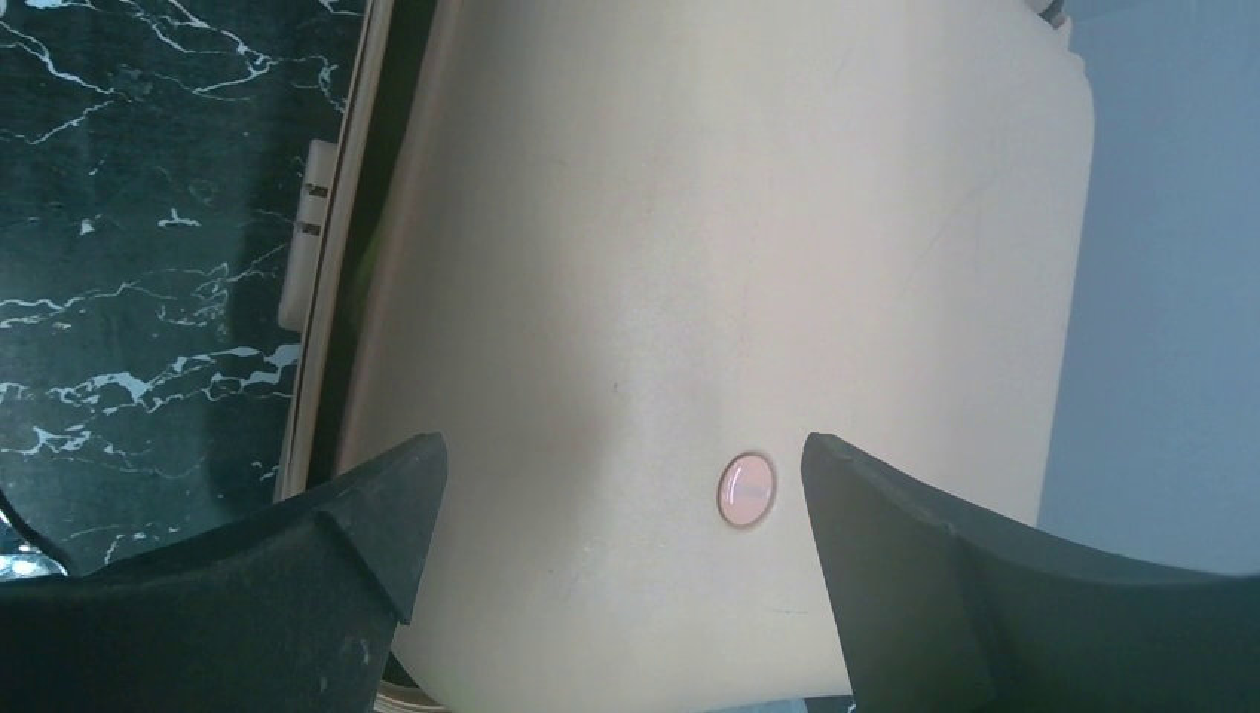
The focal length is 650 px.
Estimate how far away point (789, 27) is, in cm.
22.2
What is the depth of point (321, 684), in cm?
9.0
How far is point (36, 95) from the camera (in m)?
0.276
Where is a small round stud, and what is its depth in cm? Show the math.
Position in the image: (745, 489)
Endpoints: (747, 452), (747, 528)
Size in the image = 528 - 452 = 76 px
True size ~ 2.8 cm
Distance from the camera = focal length * true size / size in the image = 650 * 2.8 / 76 = 23.9 cm
